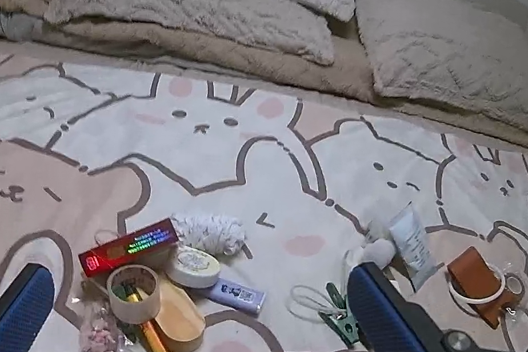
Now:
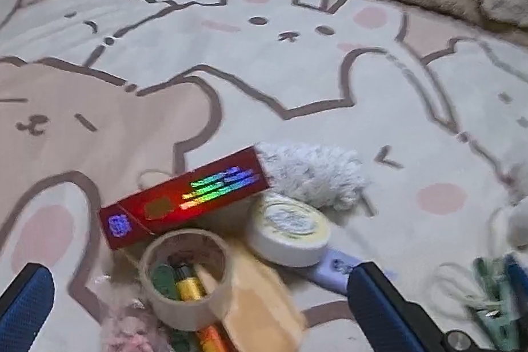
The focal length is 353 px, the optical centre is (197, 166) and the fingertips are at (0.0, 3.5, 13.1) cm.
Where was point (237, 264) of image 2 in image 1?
[161, 286]
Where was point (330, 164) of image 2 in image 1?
[219, 226]
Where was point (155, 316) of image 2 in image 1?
[115, 317]
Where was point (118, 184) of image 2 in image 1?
[80, 239]
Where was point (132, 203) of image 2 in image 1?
[99, 249]
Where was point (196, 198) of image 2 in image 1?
[137, 247]
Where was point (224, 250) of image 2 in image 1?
[155, 276]
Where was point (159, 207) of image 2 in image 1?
[116, 252]
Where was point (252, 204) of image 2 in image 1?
[170, 251]
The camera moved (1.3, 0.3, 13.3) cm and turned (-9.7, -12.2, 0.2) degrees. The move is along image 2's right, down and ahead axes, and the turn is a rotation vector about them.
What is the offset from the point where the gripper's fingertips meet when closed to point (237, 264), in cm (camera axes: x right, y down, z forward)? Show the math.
Match in image 1: (161, 286)
Lens distortion: too large to triangulate
Estimated depth ≈ 18.8 cm
Right of the camera ≈ 2.2 cm
Down from the camera ≈ 5.4 cm
Offset = (right, down, depth) - fingertips = (2.2, 5.4, 18.8) - (0.0, 3.5, 13.1) = (2.2, 1.9, 5.7) cm
Would closing now pinch that exact spot? no
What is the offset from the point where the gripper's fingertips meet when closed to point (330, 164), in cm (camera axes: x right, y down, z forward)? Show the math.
Match in image 1: (219, 226)
Lens distortion: too large to triangulate
Estimated depth ≈ 21.1 cm
Right of the camera ≈ 8.4 cm
Down from the camera ≈ -0.1 cm
Offset = (right, down, depth) - fingertips = (8.4, -0.1, 21.1) - (0.0, 3.5, 13.1) = (8.4, -3.6, 8.0) cm
Would closing now pinch that exact spot? no
